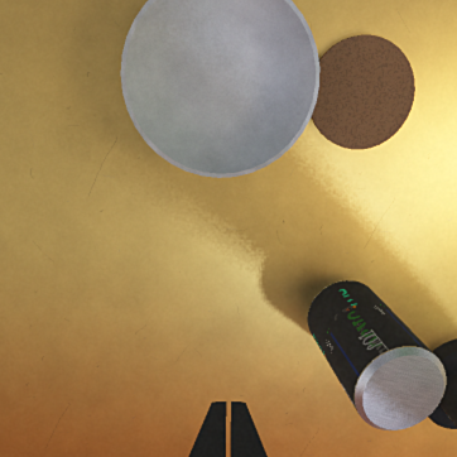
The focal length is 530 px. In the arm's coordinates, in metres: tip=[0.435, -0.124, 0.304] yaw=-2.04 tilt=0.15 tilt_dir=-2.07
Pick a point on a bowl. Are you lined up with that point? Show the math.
Bowl: pixel (220, 72)
Where the gripper would land: (173, 169)
Offset right in the picture ≈ 0.035 m
Offset up in the picture ≈ 0.072 m
Picture right, in the arm's axes = (cos(yaw), sin(yaw)) = (cos(-2.04), sin(-2.04)) = (-0.452, -0.892)
Picture up, in the arm's axes = (-sin(yaw), cos(yaw)) = (0.892, -0.452)
Move = offset right · picture right + offset up · picture up = 0.035 · (-0.452, -0.892) + 0.072 · (0.892, -0.452) = (0.048, -0.064) m
Goal = tip + move = (0.435, -0.124) + (0.048, -0.064) = (0.483, -0.188) m
Length of the move = √(0.048² + (-0.064)²) = 0.080 m
Lined up (within 0.02 m)? 0.080 ≥ 0.02, so no
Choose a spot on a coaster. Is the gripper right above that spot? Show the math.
Coaster: pixel (362, 92)
Where the gripper would land: (173, 169)
Offset right in the picture ≈ 0.146 m
Offset up in the picture ≈ 0.059 m
Picture right, in the arm's axes = (cos(yaw), sin(yaw)) = (cos(-2.04), sin(-2.04)) = (-0.452, -0.892)
Picture up, in the arm's axes = (-sin(yaw), cos(yaw)) = (0.892, -0.452)
Move = offset right · picture right + offset up · picture up = 0.146 · (-0.452, -0.892) + 0.059 · (0.892, -0.452) = (-0.013, -0.157) m
Goal = tip + move = (0.435, -0.124) + (-0.013, -0.157) = (0.422, -0.281) m
Length of the move = √((-0.013)² + (-0.157)²) = 0.158 m
Lined up (within 0.02 m)? 0.158 ≥ 0.02, so no
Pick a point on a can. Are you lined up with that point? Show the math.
Can: pixel (375, 356)
Where the gripper would land: (173, 169)
Offset right in the picture ≈ 0.127 m
Offset up in the picture ≈ -0.104 m
Picture right, in the arm's axes = (cos(yaw), sin(yaw)) = (cos(-2.04), sin(-2.04)) = (-0.452, -0.892)
Picture up, in the arm's axes = (-sin(yaw), cos(yaw)) = (0.892, -0.452)
Move = offset right · picture right + offset up · picture up = 0.127 · (-0.452, -0.892) + (-0.104) · (0.892, -0.452) = (-0.150, -0.066) m
Goal = tip + move = (0.435, -0.124) + (-0.150, -0.066) = (0.285, -0.190) m
Length of the move = √((-0.150)² + (-0.066)²) = 0.164 m
Lined up (within 0.02 m)? 0.164 ≥ 0.02, so no
